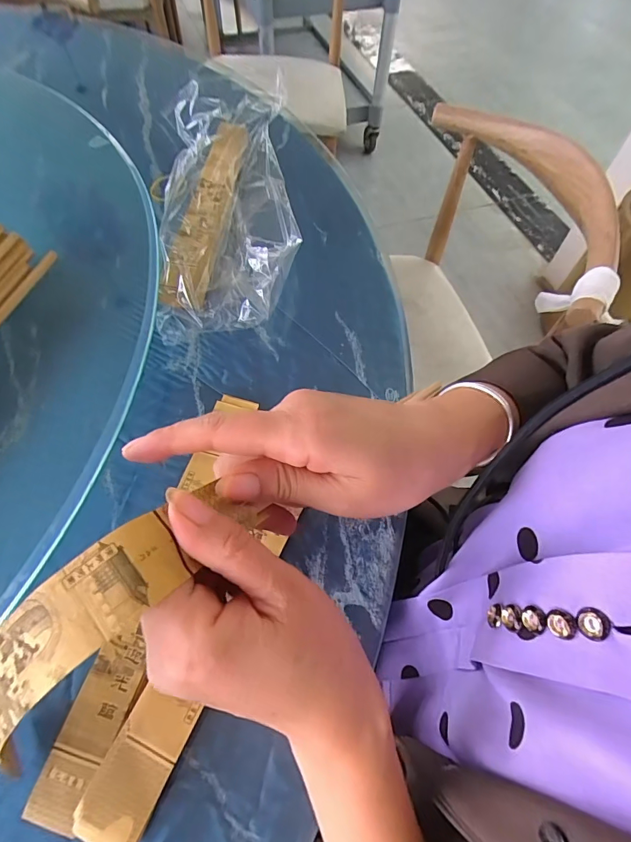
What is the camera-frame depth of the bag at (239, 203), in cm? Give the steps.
Edge pixels: (210, 68), (210, 331)
Real size across the view: about 26.4 cm
Size in the image = 331 - 68 = 263 px
Focal length: about 430 px
Distance from the camera = focal length * real size / size in the image = 430 * 26.4 / 263 = 43.2 cm
